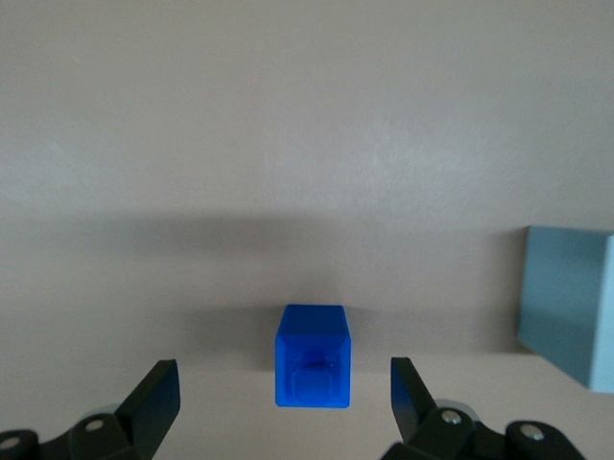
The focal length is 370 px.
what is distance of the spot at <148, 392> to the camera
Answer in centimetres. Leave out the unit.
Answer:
11.6
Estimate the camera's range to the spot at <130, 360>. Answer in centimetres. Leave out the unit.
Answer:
29.2
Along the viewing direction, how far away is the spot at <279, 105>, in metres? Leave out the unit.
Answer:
0.272
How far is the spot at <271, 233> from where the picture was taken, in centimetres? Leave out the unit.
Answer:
28.0
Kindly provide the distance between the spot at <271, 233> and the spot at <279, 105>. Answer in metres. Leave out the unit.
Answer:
0.095
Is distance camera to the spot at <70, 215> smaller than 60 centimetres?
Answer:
yep
